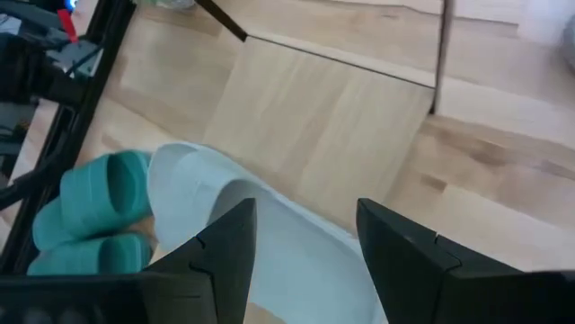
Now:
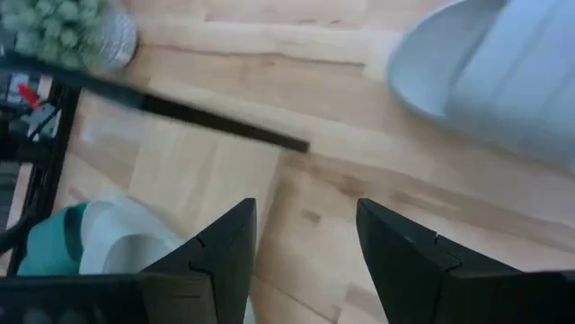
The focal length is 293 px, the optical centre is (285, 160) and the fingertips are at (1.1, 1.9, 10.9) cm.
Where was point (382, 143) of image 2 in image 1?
[537, 110]
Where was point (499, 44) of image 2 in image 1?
out of view
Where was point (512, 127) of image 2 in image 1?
out of view
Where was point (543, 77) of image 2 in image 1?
out of view
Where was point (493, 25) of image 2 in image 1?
out of view
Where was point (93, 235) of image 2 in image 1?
[181, 178]
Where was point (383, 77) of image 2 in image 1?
[547, 40]
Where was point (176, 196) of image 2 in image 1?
[273, 147]
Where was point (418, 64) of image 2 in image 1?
out of view
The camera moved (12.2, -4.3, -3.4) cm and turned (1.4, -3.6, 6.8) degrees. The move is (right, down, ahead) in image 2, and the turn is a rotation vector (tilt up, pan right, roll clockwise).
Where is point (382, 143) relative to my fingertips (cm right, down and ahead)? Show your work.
Same point in image 1: (537, 110)
Lens distortion: small
Corrected for the turn = (537, 110) rotated by (-1.4, 3.6, -6.8) degrees = (561, 83)
Shift in x = 561 - 382 = 179 px
Pixels from centre = 561 - 285 = 276 px
Depth = (focal length · move right - pixels from centre · move ahead) / shift = (293 · 12.2 - 276 · (-3.4)) / 179 = (3574.6 - (-938.4)) / 179 = 4513 / 179 = 25.2 cm
Right of the camera = (x - centre x) · depth / focal length = (382 - 285) · 25.2 / 293 = 8.3 cm
Down from the camera = (y - centre y) · depth / focal length = (143 - 160) · 25.2 / 293 = -1.5 cm
From the fingertips = (right, down, depth) - fingertips = (8.3, -1.5, 25.2) - (1.1, 1.9, 10.9) = (7.2, -3.4, 14.3) cm
Between the fingers? no
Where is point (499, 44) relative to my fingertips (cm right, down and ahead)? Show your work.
Same point in image 1: out of view, so can't triangulate
Depth by eye ≈ 16.6 cm
Right of the camera ≈ 12.3 cm
Down from the camera ≈ -6.6 cm
From the fingertips = (right, down, depth) - fingertips = (12.3, -6.6, 16.6) - (1.1, 1.9, 10.9) = (11.2, -8.5, 5.7) cm
Between the fingers? no
